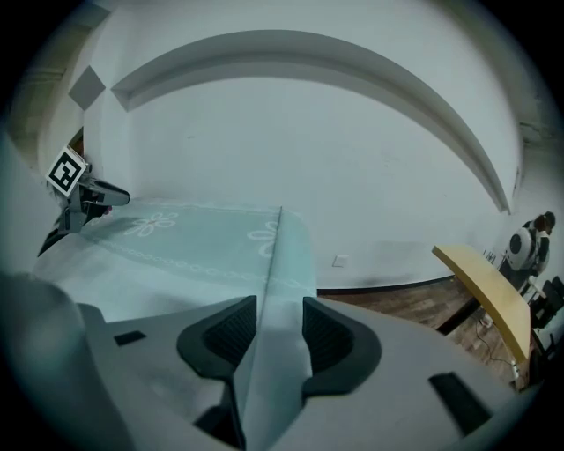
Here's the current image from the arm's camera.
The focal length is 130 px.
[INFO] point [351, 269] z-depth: 87.6 centimeters
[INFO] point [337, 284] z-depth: 94.8 centimeters
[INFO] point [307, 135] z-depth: 51.9 centimeters
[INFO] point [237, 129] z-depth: 50.9 centimeters
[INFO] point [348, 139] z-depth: 51.6 centimeters
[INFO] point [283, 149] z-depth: 55.1 centimeters
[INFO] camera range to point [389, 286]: 96.2 centimeters
